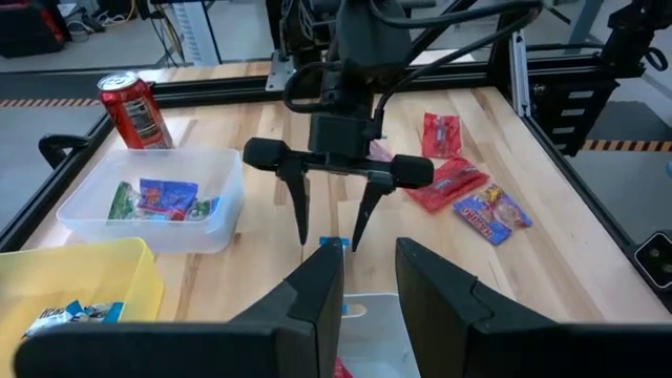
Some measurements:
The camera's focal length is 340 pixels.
Which edge should a side-to-side scan start from, right or left, if the red packet @ (442, 135) is meant to come after the purple-blue packet @ (166, 195)? Answer: left
Assuming grippers parked at each side edge of the image and the closer one picks things up, will the left gripper pick up the yellow bin @ (95, 273)? Answer: yes
Does the purple-blue packet @ (166, 195) come before or after the image centre in a right-to-left scan? Answer: after
